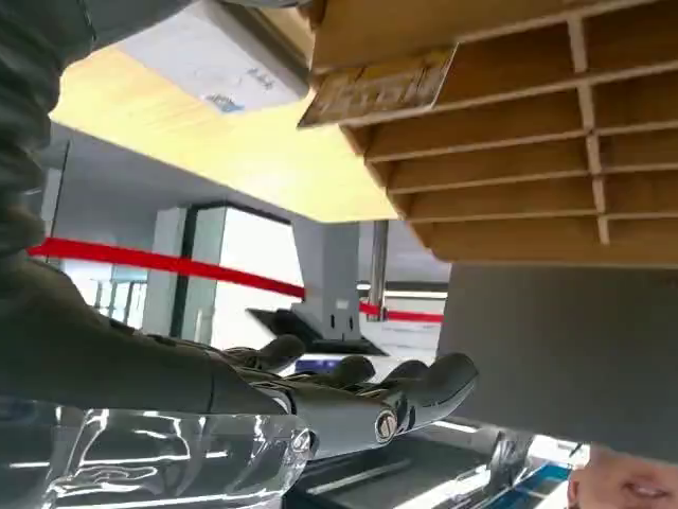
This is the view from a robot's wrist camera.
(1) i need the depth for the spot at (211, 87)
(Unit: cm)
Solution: 31.5
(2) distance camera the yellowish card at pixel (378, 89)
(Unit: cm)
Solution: 16.0
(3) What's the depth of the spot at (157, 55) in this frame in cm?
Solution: 28.2
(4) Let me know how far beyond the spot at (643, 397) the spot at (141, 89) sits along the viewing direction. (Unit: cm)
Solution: 11.1
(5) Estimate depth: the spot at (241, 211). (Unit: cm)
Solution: 398.7
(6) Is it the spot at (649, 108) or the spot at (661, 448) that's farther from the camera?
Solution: spot at (661, 448)
